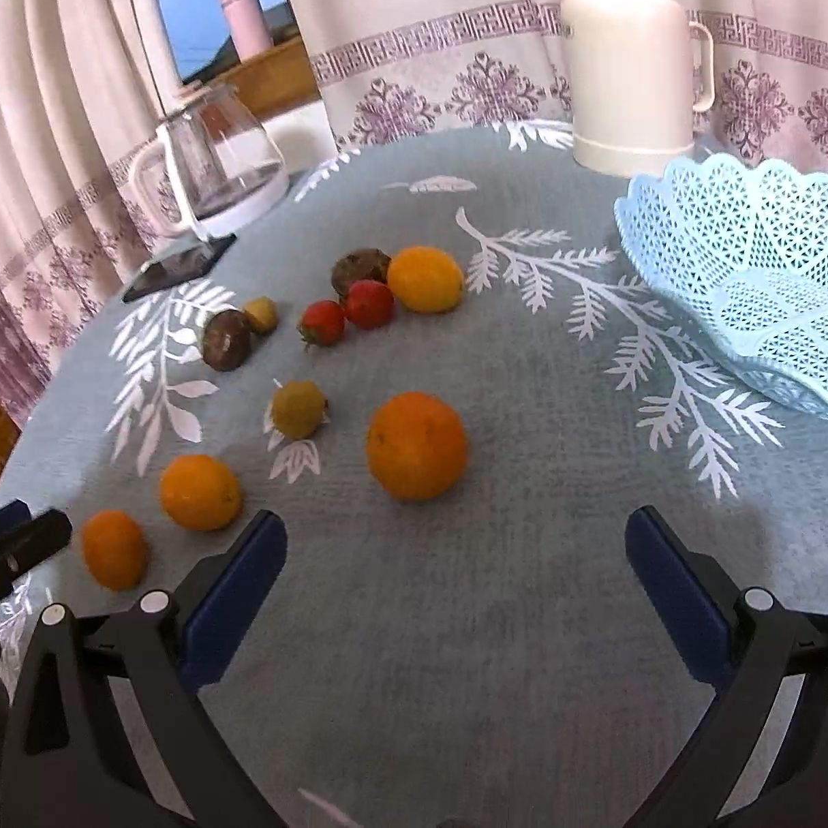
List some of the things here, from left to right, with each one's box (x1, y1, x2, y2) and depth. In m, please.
1. black smartphone: [122, 234, 236, 303], 0.382 m
2. glass electric kettle: [128, 85, 288, 241], 0.408 m
3. orange fruit: [159, 455, 242, 532], 0.154 m
4. dark brown fruit: [202, 309, 252, 371], 0.235 m
5. red cherry tomato: [298, 300, 345, 346], 0.229 m
6. dark brown fruit: [331, 248, 390, 302], 0.259 m
7. red cherry tomato: [344, 279, 394, 329], 0.231 m
8. orange fruit: [366, 392, 468, 501], 0.143 m
9. orange fruit: [386, 247, 464, 313], 0.222 m

